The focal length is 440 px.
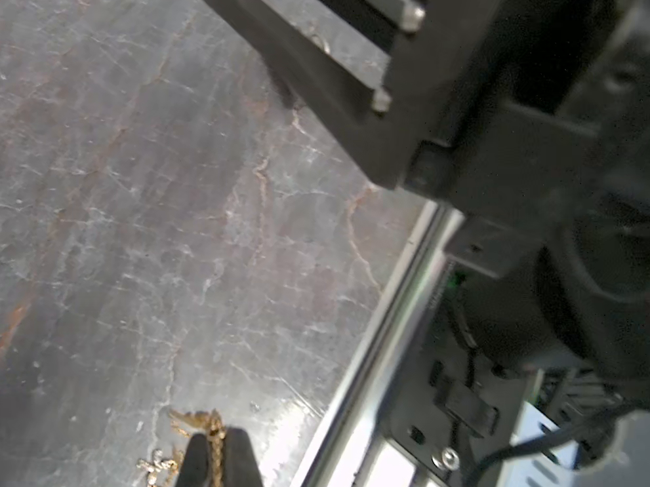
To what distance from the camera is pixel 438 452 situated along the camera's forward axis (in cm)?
27.4

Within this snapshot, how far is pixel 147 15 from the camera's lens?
276 millimetres

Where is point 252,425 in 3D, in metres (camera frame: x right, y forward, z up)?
(-0.040, 0.235, -0.089)

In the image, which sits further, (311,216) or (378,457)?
(311,216)

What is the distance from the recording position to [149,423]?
0.21m

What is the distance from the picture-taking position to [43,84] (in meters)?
0.23

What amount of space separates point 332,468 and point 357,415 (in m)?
0.03

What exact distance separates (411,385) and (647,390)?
0.334 feet

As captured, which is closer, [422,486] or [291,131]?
[422,486]

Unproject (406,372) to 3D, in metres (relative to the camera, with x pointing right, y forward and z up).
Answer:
(0.043, 0.280, -0.069)

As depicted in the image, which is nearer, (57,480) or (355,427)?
(57,480)

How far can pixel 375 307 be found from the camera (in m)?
0.29

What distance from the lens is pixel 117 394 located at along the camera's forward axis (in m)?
0.21

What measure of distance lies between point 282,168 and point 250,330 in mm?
101

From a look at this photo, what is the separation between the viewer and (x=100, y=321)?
0.21m

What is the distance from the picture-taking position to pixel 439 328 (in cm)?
29.8

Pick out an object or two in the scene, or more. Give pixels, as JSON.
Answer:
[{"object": "necklace", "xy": [193, 418]}]
